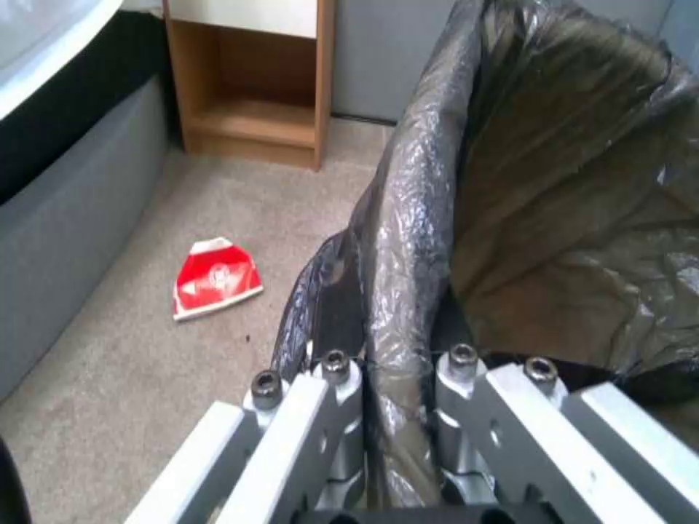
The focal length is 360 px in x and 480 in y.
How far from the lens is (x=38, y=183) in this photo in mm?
511

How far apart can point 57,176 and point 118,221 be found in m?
0.16

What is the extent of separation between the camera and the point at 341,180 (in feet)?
3.31

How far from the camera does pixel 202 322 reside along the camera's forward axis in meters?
0.65

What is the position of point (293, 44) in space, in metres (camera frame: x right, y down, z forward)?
(-0.177, -0.534, 1.141)

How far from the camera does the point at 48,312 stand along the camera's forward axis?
0.54 meters

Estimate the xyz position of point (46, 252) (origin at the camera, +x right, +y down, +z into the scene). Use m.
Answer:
(-0.448, -0.014, 0.522)

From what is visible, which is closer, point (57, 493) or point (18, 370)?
point (57, 493)

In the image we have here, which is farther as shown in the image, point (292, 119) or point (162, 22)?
point (292, 119)

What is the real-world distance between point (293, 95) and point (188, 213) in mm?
524

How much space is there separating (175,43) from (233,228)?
398 millimetres

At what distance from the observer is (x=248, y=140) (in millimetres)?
1016

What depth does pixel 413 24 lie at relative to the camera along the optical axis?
111.2 cm

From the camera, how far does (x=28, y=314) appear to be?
0.50 m

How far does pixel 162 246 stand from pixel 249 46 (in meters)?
0.65

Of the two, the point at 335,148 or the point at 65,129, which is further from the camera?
the point at 335,148

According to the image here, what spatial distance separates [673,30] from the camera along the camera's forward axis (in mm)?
967

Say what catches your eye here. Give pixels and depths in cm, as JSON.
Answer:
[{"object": "red packet", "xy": [215, 276], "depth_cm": 67.5}]
